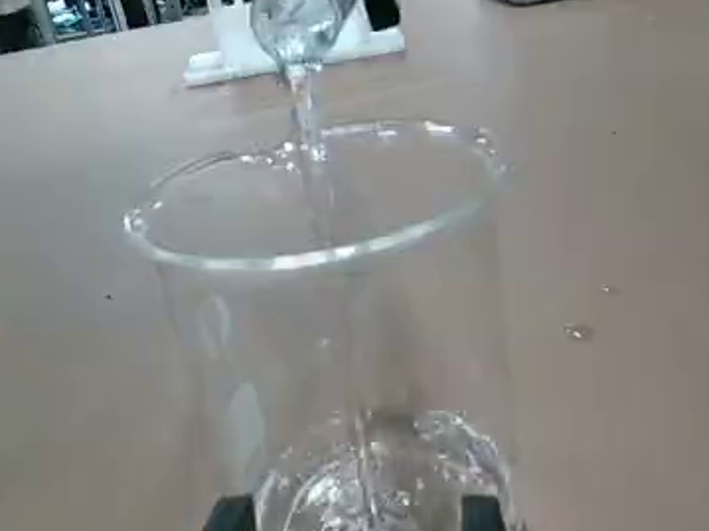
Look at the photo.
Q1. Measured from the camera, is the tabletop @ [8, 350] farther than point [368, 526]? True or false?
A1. True

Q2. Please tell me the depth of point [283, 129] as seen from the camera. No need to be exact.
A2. 57 centimetres

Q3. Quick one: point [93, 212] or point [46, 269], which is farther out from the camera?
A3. Point [93, 212]

